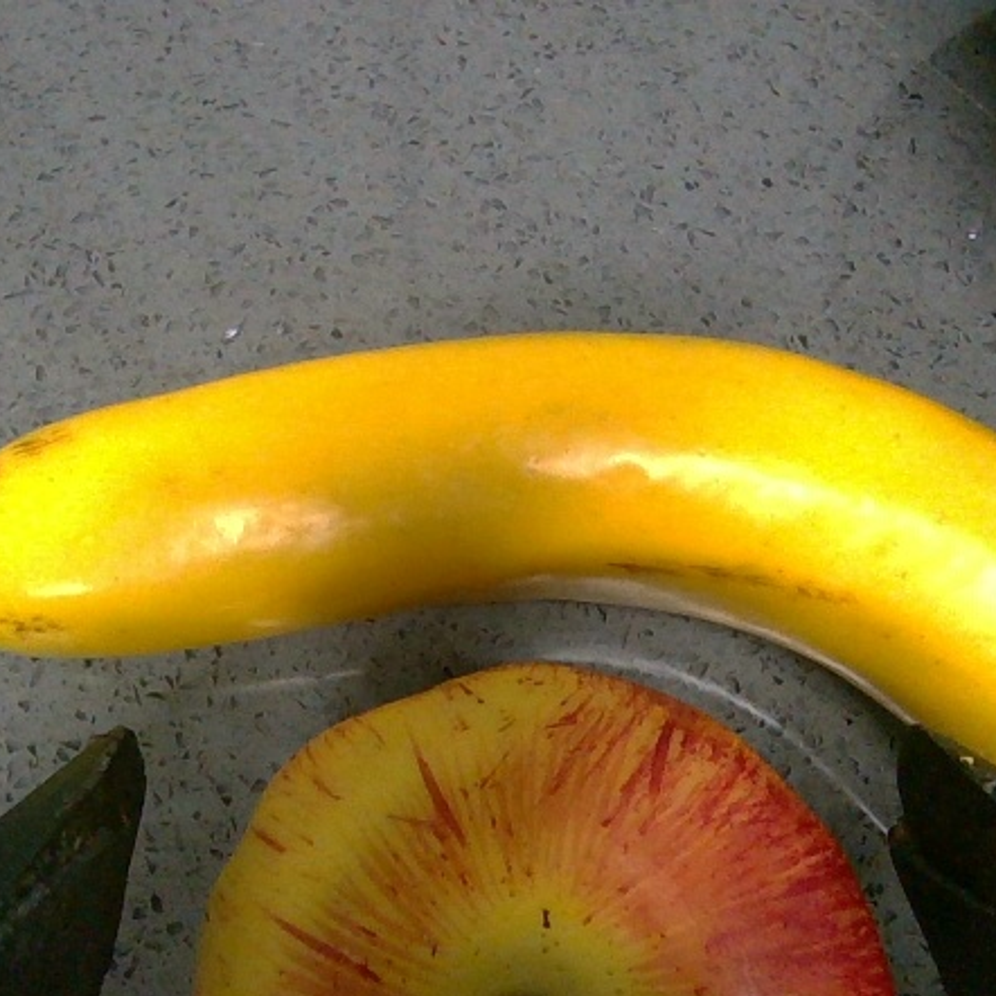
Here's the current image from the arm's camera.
From the fingertips, the distance to the apple comes to 3 cm.
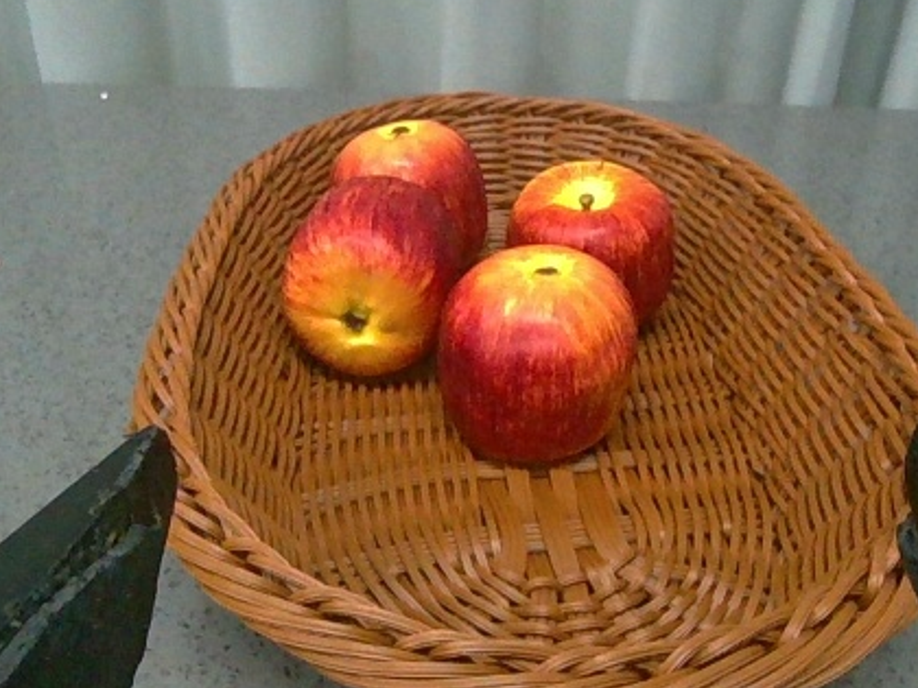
From the fingertips, the distance to the apples at (503, 291) comes to 18 cm.
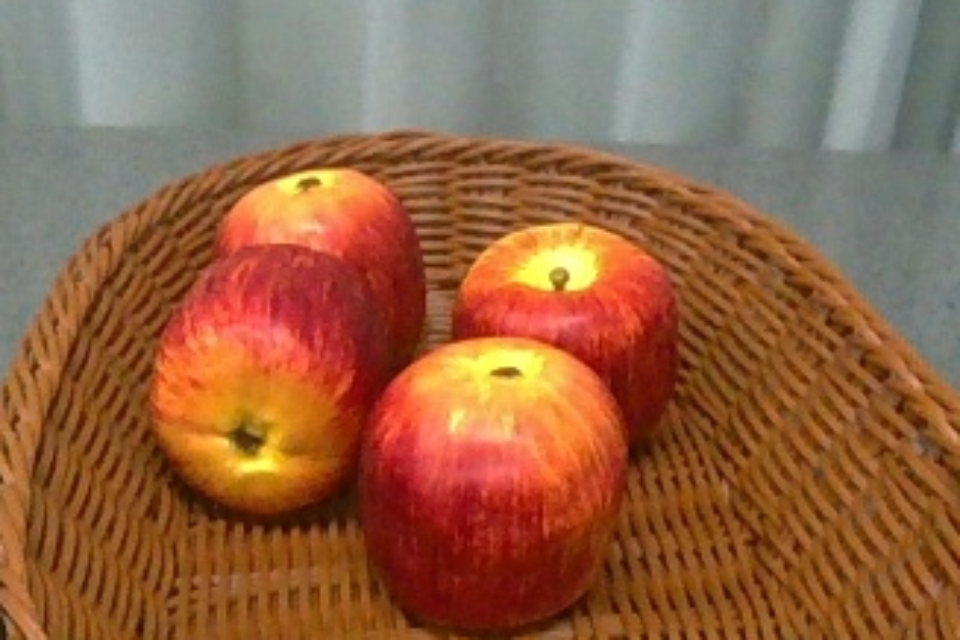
From the fingertips, the distance to the apples at (491, 480) comes to 17 cm.
